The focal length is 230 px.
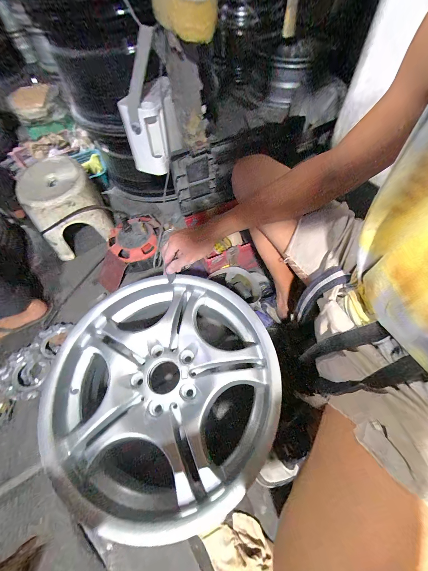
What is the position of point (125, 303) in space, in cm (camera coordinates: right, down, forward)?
(-21.7, 4.4, 55.8)

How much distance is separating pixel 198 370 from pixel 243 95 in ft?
2.858

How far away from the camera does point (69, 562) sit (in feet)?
1.493

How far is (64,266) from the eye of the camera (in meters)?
0.830

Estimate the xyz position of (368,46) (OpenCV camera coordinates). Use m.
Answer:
(0.309, -0.476, 0.452)

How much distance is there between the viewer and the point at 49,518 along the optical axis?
49.6 cm

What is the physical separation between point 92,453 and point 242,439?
0.883 ft

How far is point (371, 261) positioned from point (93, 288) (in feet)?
2.580

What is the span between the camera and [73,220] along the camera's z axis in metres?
0.746

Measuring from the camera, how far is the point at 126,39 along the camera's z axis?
61.4cm

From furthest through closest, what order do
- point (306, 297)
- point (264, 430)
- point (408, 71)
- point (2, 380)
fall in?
point (2, 380) → point (306, 297) → point (264, 430) → point (408, 71)

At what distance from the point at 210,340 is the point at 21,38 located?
5.078 ft

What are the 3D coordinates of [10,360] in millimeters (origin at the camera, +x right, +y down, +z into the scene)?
(-568, 210, 631)

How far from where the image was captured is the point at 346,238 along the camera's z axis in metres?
0.433

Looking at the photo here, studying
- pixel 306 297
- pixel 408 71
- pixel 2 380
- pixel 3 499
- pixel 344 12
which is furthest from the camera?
pixel 344 12

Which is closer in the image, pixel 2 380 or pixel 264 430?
pixel 264 430

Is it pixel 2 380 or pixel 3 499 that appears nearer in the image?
pixel 3 499

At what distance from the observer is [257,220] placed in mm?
446

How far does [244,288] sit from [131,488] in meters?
0.542

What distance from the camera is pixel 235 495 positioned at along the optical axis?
356 mm

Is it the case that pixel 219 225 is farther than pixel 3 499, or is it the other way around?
pixel 3 499

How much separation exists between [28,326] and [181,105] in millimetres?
768

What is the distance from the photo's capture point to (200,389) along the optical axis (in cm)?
44.1
